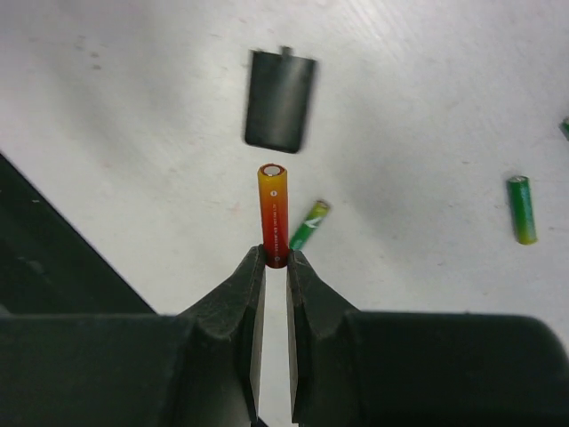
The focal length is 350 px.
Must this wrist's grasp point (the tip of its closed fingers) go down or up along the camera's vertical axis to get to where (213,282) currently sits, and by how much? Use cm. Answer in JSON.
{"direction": "down", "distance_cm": 3.8}

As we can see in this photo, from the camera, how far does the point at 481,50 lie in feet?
0.617

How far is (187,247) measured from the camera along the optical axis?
10.80 inches

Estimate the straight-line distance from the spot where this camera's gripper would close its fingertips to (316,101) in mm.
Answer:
110

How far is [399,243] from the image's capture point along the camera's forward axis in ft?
0.791

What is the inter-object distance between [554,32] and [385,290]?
18.2cm

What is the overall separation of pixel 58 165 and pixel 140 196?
69mm

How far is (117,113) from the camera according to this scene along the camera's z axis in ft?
0.787

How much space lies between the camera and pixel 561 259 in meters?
0.225

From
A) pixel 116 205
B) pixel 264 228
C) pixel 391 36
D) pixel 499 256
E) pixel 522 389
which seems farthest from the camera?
pixel 116 205

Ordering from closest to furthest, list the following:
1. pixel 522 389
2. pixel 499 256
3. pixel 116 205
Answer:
pixel 522 389, pixel 499 256, pixel 116 205

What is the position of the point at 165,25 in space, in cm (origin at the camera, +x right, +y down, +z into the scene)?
(-7.1, -11.4, 21.2)

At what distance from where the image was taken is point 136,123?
24.1 centimetres

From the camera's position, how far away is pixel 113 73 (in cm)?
23.0

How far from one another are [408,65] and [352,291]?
0.158 m

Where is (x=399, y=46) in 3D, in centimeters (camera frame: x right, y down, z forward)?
(6.5, -9.3, 19.4)

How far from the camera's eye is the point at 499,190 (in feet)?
0.707

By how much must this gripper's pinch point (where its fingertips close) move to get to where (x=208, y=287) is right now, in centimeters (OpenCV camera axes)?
(-5.8, 4.3, 13.7)

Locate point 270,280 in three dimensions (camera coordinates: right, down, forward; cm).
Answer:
(-0.9, 5.3, 27.2)

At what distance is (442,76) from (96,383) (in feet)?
0.715

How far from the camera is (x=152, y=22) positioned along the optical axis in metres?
0.213

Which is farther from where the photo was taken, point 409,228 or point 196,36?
point 409,228

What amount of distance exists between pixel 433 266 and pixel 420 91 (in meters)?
0.118

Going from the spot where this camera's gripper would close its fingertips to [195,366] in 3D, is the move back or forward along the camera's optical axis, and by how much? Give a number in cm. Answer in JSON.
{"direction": "back", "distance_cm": 11.1}

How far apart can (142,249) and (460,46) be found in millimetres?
260

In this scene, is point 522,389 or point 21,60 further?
point 21,60

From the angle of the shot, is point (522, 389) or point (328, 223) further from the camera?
point (328, 223)
